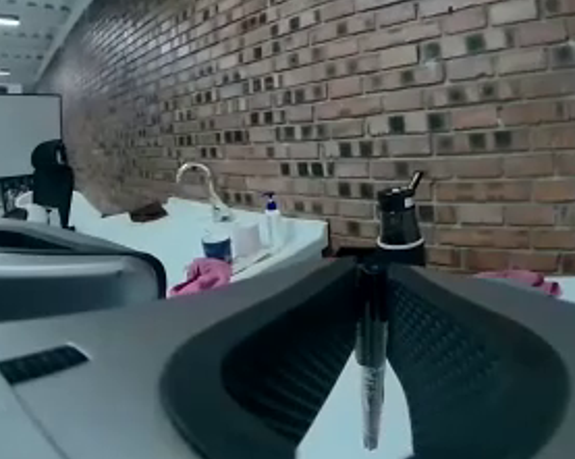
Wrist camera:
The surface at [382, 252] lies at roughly 597 millimetres from the camera.
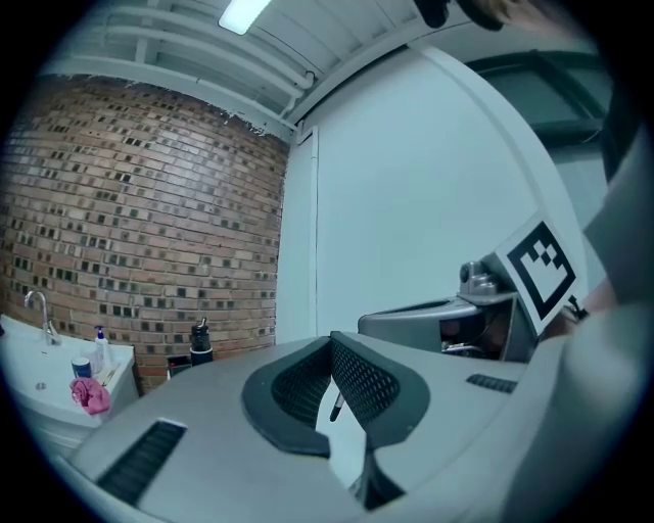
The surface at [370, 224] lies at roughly 614 millimetres from the camera.
